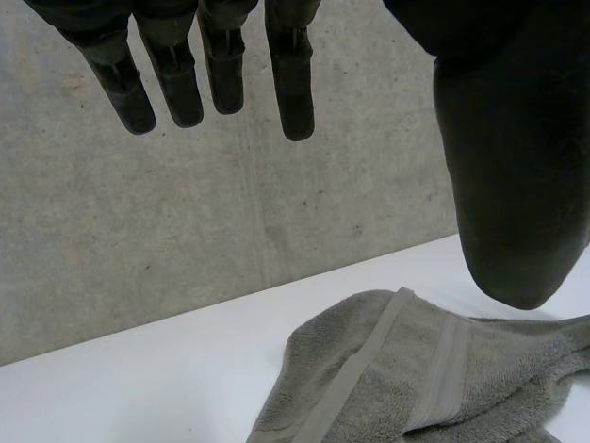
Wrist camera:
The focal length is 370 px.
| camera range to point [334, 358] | 0.43 meters |
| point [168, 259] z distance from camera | 0.65 meters |
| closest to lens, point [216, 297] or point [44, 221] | point [44, 221] |
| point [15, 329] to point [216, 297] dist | 0.32 meters |
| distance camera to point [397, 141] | 0.79 meters |
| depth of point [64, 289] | 0.60 meters |
